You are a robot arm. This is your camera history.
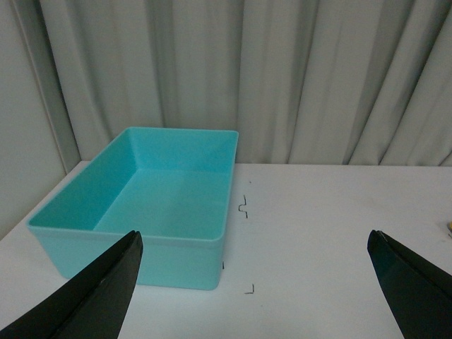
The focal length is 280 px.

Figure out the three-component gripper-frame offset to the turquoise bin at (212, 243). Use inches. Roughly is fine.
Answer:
left: 1 in, then down: 6 in, then forward: 6 in
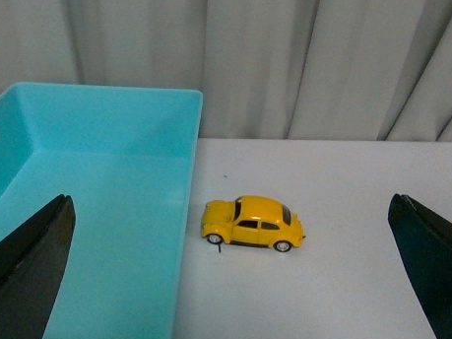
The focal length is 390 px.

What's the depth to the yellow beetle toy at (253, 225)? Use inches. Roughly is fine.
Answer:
16 in
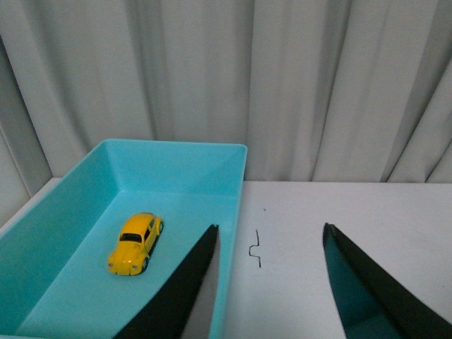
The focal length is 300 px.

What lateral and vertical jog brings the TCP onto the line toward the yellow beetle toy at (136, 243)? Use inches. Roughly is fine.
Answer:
left: 6 in, then down: 8 in
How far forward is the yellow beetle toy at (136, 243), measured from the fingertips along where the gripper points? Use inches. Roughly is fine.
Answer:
8 in
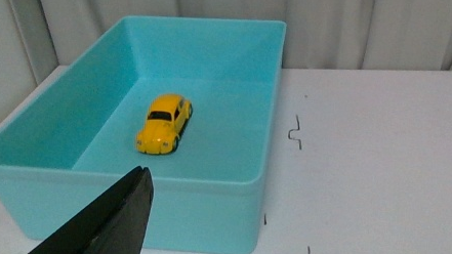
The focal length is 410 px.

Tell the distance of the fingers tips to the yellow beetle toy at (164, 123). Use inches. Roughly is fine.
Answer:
15 in
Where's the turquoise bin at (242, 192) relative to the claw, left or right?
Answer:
left
